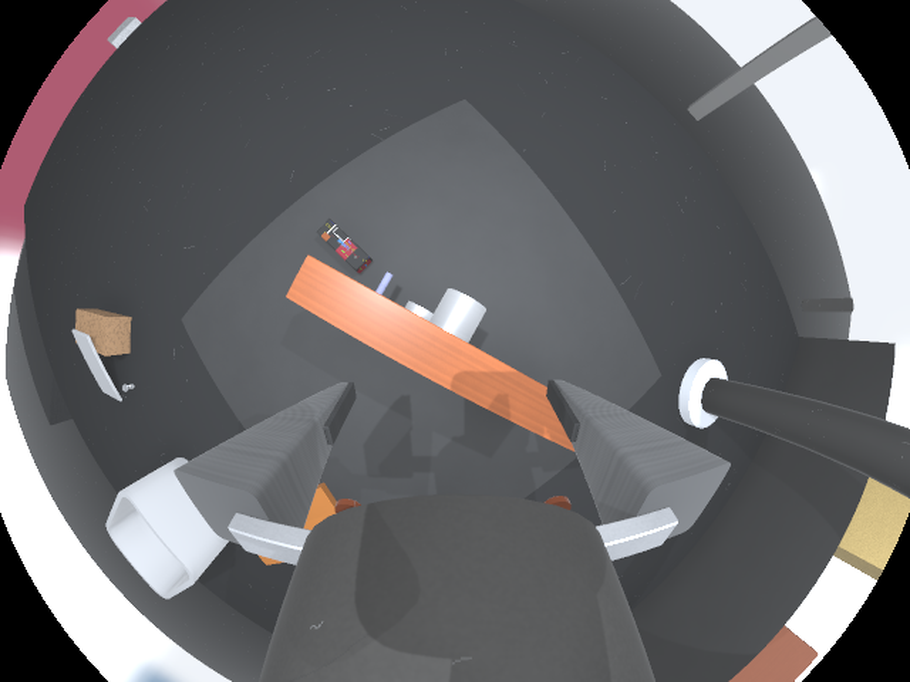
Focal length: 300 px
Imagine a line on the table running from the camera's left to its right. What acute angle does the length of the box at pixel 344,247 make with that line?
44 deg

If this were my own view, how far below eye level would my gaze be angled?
84 deg

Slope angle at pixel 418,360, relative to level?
0 deg

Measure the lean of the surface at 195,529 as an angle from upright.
0 deg

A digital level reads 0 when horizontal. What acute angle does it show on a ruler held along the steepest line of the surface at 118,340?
90 deg

